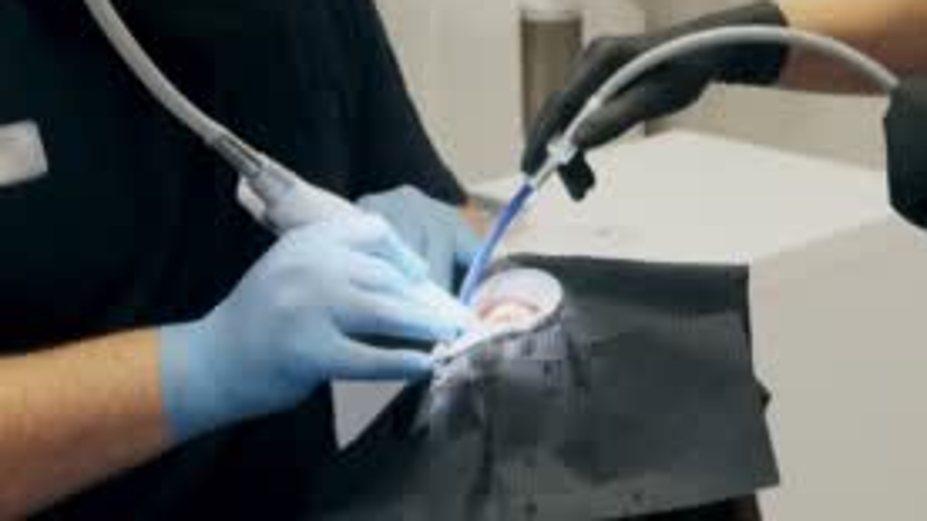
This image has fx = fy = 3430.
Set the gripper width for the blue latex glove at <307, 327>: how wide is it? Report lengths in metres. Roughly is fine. Something like 0.1 metres.
